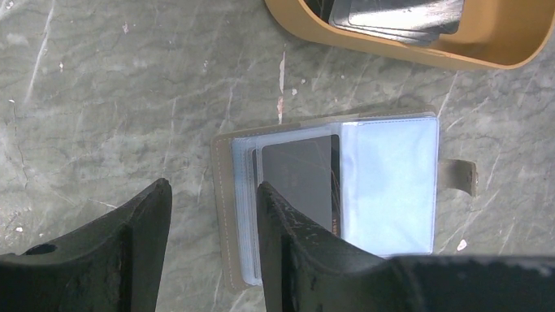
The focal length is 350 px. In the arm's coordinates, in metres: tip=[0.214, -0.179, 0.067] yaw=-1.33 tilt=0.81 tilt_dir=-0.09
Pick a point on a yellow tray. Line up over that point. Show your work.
Yellow tray: at (500, 37)
Where the gripper would land: (183, 161)
Gap right in the picture ≈ 0.222 m
Gap up in the picture ≈ 0.082 m
Picture right, in the arm's axes = (cos(yaw), sin(yaw)) = (cos(-1.33), sin(-1.33)) = (0.238, -0.971)
Picture up, in the arm's axes = (-sin(yaw), cos(yaw)) = (0.971, 0.238)
Move = gap right * picture right + gap up * picture up = 0.222 * (0.238, -0.971) + 0.082 * (0.971, 0.238) = (0.132, -0.196) m
Target = tip + move = (0.214, -0.179) + (0.132, -0.196) = (0.346, -0.375) m
Length of the move = sqrt(0.132^2 + (-0.196)^2) = 0.236 m
Lined up before moving (within 0.02 m)? 0.236 >= 0.02, so no
